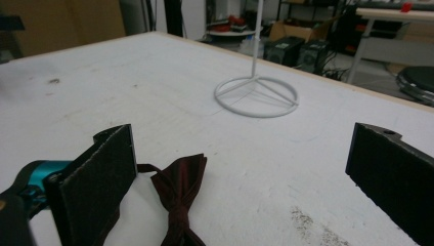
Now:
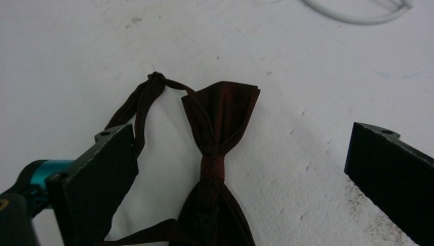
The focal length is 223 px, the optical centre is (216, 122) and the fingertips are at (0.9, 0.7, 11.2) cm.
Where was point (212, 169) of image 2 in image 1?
[176, 216]
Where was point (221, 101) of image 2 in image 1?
[180, 170]
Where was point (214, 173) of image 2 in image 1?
[178, 218]
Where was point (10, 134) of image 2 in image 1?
out of view
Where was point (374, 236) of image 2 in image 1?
out of view
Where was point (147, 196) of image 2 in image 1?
out of view
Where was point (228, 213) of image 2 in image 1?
out of view
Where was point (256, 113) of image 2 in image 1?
[209, 178]
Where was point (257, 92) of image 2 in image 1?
[204, 158]
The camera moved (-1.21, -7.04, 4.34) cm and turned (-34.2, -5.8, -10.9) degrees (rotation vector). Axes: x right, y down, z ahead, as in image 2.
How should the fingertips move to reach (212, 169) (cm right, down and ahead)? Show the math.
Match in image 1: (176, 216)
Lens distortion: small
Corrected for the turn = (176, 216) rotated by (34.2, 5.8, 10.9) degrees = (198, 71)
Shift in y = 71 - 169 = -98 px
Pixels from centre = 71 - 122 = -51 px
Depth = (focal length * move down - pixels from centre * move ahead) / shift = (223 * (-7.04) - (-51) * 4.34) / (-98) = (-1569.92 - (-221.34)) / (-98) = -1348.58 / (-98) = 13.8 cm
Right of the camera = (x - centre x) * depth / focal length = (212 - 216) * 13.8 / 223 = -0.2 cm
Down from the camera = (y - centre y) * depth / focal length = (169 - 122) * 13.8 / 223 = 2.9 cm
From the fingertips = (right, down, depth) - fingertips = (-0.2, 2.9, 13.8) - (0.9, 0.7, 11.2) = (-1.1, 2.2, 2.6) cm
Between the fingers? no
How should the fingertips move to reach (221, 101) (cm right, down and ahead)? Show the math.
Match in image 1: (180, 170)
Lens distortion: small
Corrected for the turn = (180, 170) rotated by (34.2, 5.8, 10.9) degrees = (207, 27)
Shift in y = 27 - 101 = -74 px
Pixels from centre = 27 - 122 = -95 px
Depth = (focal length * move down - pixels from centre * move ahead) / shift = (223 * (-7.04) - (-95) * 4.34) / (-74) = (-1569.92 - (-412.3)) / (-74) = -1157.62 / (-74) = 15.6 cm
Right of the camera = (x - centre x) * depth / focal length = (221 - 216) * 15.6 / 223 = 0.3 cm
Down from the camera = (y - centre y) * depth / focal length = (101 - 122) * 15.6 / 223 = -1.5 cm
From the fingertips = (right, down, depth) - fingertips = (0.3, -1.5, 15.6) - (0.9, 0.7, 11.2) = (-0.6, -2.2, 4.4) cm
Between the fingers? no
